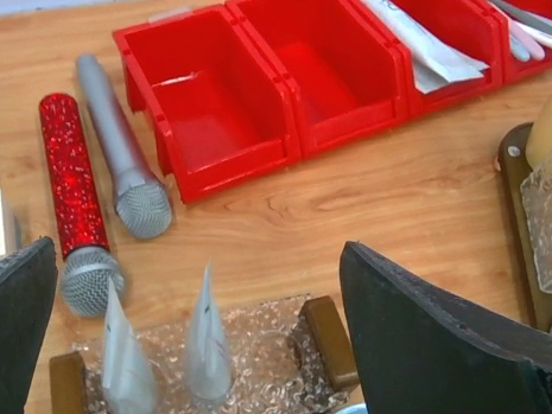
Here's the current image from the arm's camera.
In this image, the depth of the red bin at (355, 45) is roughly 0.542 m.
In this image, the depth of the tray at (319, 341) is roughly 0.338 m.
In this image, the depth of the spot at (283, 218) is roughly 0.478 m.
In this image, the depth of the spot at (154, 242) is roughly 0.447 m.
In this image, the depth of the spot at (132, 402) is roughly 0.265 m.
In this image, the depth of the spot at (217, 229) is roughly 0.464 m.
